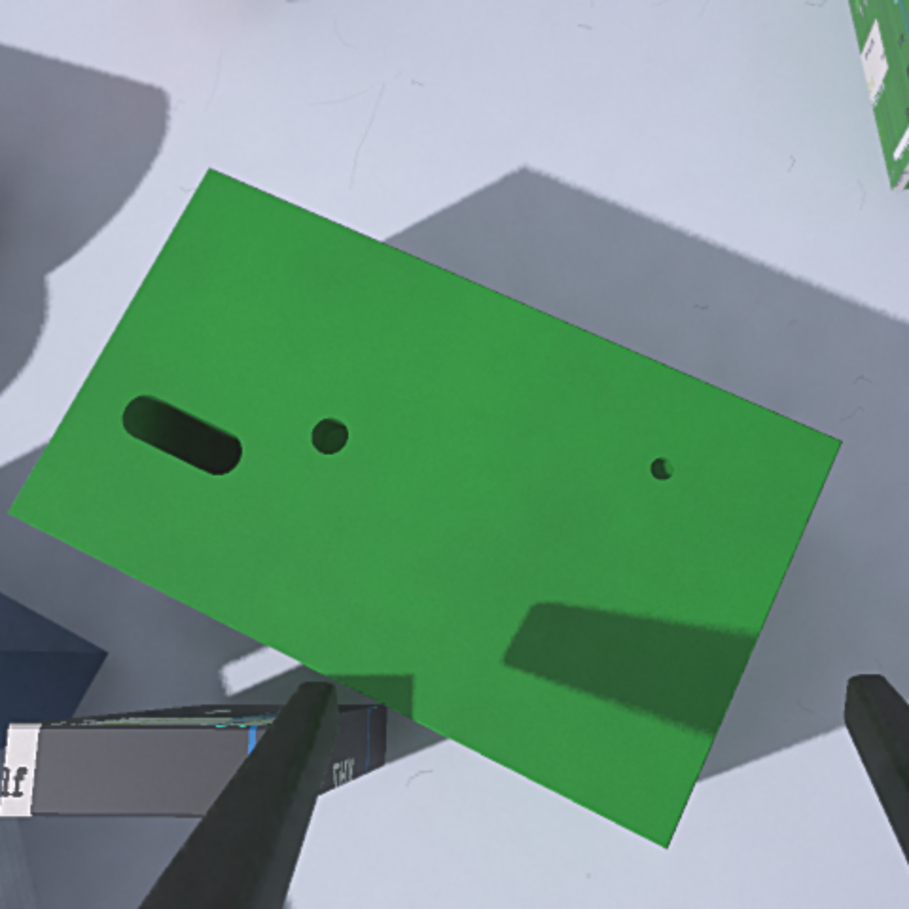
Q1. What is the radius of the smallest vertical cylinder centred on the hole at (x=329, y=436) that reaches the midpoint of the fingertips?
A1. 8.1 cm

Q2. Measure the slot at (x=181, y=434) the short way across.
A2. 1.0 cm

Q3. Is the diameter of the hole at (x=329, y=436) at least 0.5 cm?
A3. yes

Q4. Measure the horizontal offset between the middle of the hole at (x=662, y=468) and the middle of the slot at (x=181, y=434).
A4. 10.7 cm

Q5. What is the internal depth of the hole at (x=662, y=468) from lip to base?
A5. 0.3 cm

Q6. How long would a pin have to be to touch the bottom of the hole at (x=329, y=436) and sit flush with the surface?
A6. 0.9 cm

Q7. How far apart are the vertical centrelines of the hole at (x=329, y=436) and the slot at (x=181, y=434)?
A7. 3.4 cm

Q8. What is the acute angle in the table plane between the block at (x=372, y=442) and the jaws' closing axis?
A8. 26 deg

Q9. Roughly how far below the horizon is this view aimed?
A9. 75 deg

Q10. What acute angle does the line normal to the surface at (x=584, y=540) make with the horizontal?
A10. 90 deg

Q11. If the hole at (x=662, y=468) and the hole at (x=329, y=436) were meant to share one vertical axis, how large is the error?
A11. 7.4 cm

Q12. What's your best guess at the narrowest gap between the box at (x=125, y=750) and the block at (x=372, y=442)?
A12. 0.9 cm

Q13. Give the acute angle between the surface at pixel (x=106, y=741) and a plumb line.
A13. 90 deg

